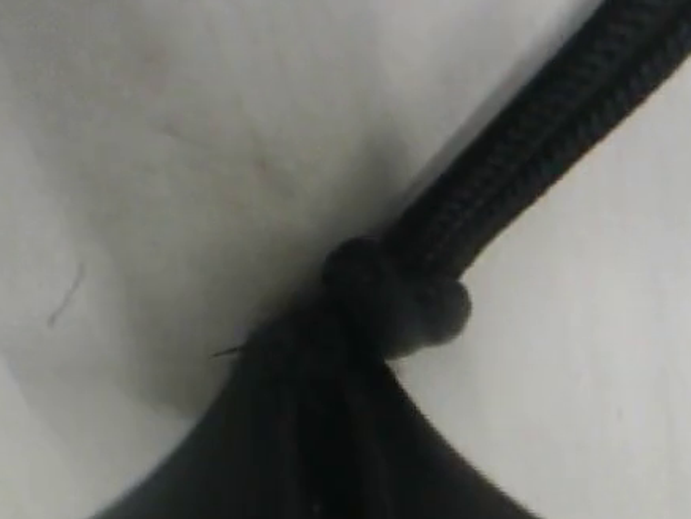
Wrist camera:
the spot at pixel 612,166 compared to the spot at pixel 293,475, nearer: The spot at pixel 293,475
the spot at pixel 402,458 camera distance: 0.08 meters
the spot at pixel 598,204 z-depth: 0.12 meters
